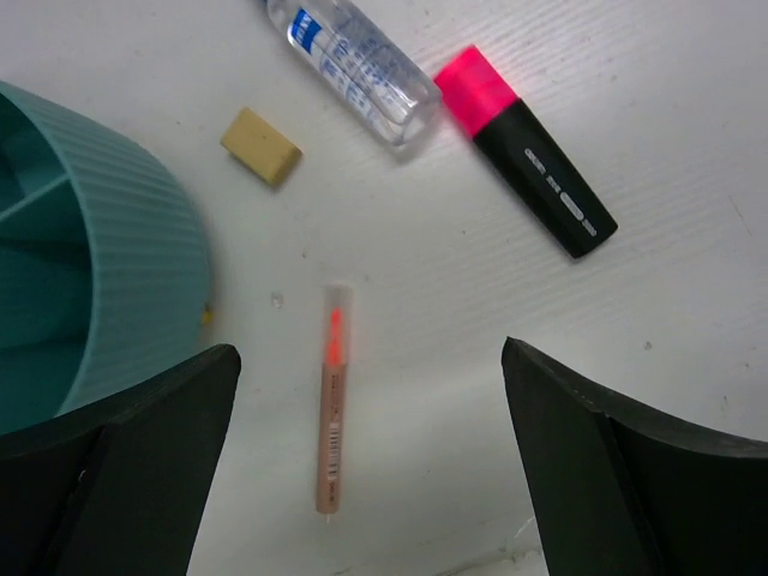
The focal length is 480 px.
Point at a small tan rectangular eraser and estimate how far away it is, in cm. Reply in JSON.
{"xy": [252, 141], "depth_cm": 22.6}
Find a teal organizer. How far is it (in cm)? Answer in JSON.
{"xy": [105, 257], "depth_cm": 14.8}
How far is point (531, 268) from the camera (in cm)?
22.4
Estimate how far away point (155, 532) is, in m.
0.096
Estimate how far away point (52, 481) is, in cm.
6.7
